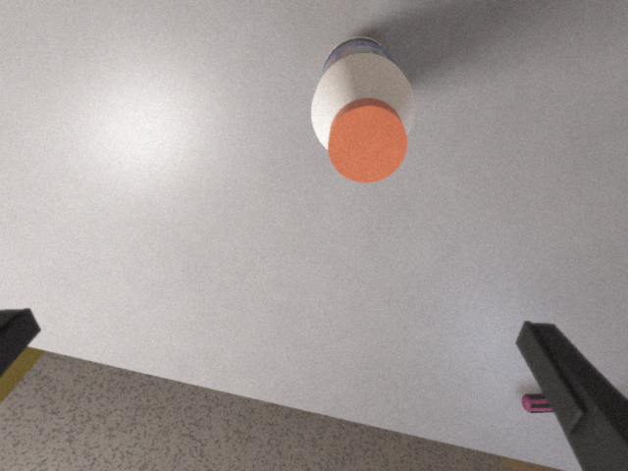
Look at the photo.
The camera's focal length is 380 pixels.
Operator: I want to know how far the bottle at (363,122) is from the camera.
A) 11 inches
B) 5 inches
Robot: B
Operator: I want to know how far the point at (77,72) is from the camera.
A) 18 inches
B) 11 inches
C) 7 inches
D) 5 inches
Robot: B
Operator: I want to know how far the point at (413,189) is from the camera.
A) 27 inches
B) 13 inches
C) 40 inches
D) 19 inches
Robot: B
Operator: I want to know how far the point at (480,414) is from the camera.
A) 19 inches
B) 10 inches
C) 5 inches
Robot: A
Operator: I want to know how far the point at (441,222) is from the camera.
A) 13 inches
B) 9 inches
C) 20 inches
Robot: A
